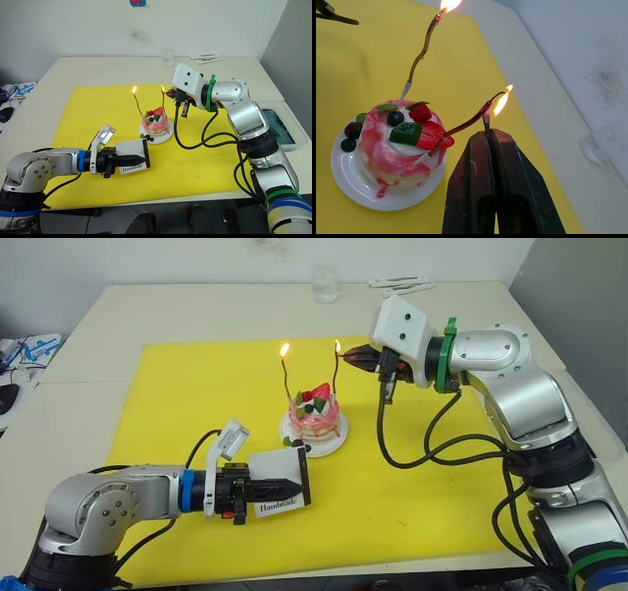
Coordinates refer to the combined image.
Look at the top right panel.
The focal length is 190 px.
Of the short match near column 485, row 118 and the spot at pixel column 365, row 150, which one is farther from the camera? The spot at pixel column 365, row 150
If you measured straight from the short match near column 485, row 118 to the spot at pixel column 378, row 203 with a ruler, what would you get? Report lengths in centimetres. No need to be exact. 15 cm
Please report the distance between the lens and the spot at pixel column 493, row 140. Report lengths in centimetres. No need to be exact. 8 cm
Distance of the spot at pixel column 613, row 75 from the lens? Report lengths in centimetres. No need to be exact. 51 cm
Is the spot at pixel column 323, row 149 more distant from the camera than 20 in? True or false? False
